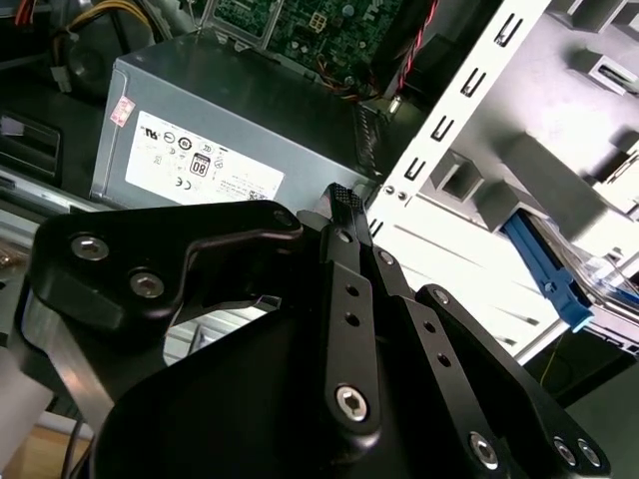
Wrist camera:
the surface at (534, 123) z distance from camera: 0.336 metres
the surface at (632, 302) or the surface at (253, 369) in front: The surface at (253, 369)
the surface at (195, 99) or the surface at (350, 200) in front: The surface at (350, 200)
